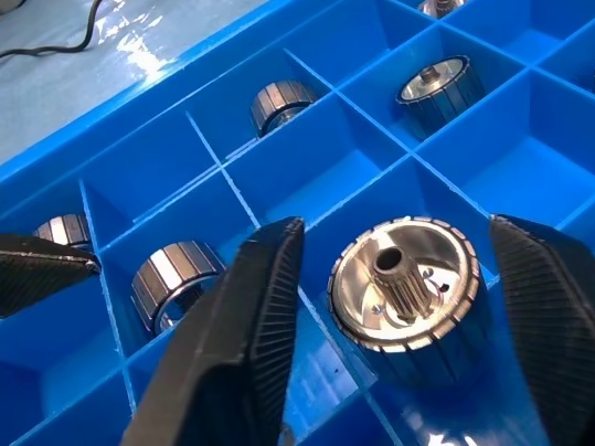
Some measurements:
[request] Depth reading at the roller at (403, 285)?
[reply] About 10.6cm.
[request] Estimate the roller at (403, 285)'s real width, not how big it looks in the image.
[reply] About 3.7cm.
